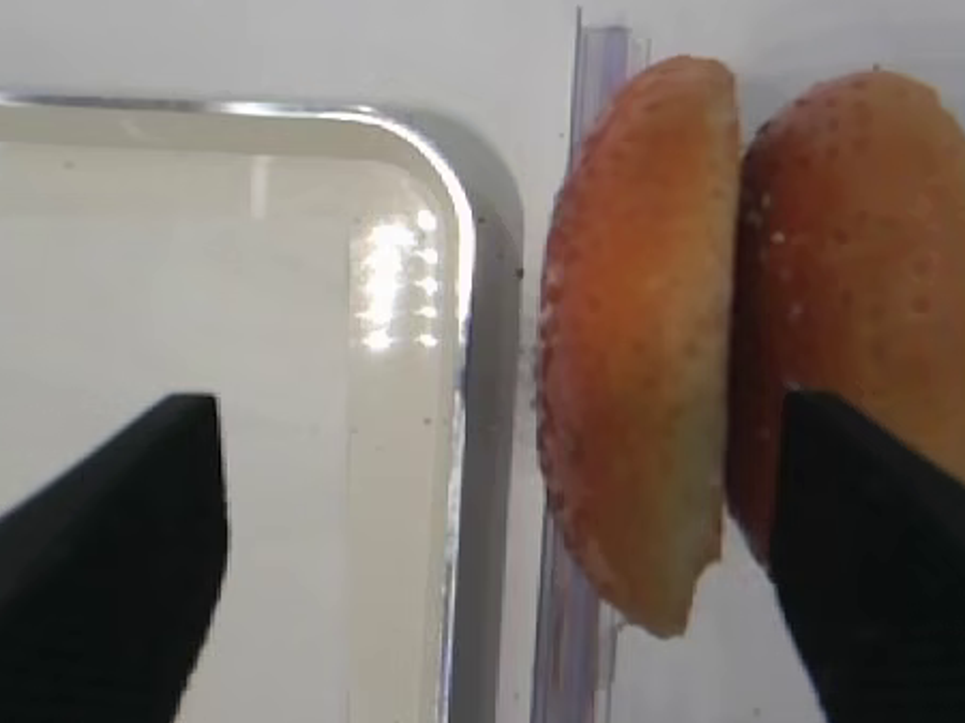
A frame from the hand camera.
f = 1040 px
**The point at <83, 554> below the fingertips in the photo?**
yes

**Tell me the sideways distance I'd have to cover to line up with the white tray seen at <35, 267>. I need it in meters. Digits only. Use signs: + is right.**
-0.114

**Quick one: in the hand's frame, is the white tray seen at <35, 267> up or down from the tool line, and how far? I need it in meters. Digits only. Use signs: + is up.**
-0.032

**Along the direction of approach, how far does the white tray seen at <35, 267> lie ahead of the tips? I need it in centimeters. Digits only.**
13.6

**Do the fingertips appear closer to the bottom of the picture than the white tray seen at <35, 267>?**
yes

